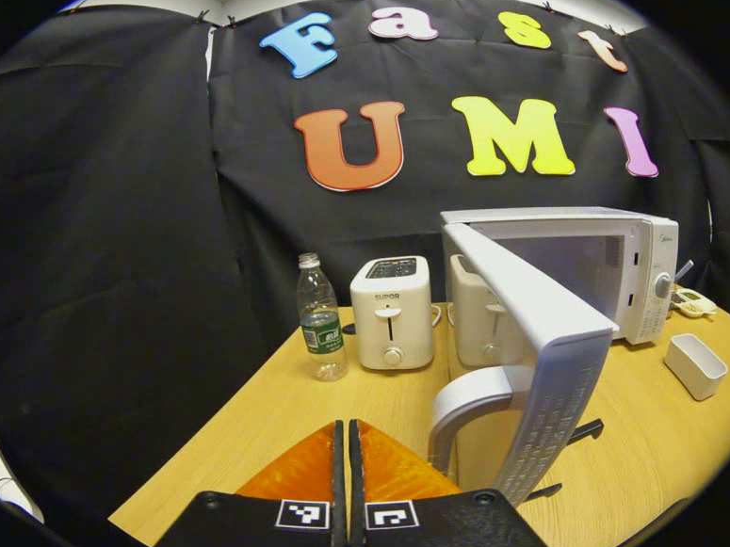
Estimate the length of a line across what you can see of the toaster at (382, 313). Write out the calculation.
True size ≈ 11.4 cm
Opposite edges: (353, 316), (431, 310)
Apparent size = √((431 − 353)² + (316 − 310)²) = 78 px
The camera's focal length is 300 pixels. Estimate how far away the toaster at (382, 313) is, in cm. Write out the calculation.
Distance from the camera = focal length × true size ÷ apparent size = 300 × 11.4 ÷ 78 = 43.8 cm
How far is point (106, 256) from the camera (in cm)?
49.6
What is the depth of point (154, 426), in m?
0.580
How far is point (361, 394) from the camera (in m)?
0.406
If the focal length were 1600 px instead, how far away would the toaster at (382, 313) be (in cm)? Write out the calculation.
Distance from the camera = focal length × true size ÷ apparent size = 1600 × 11.4 ÷ 78 = 233.8 cm
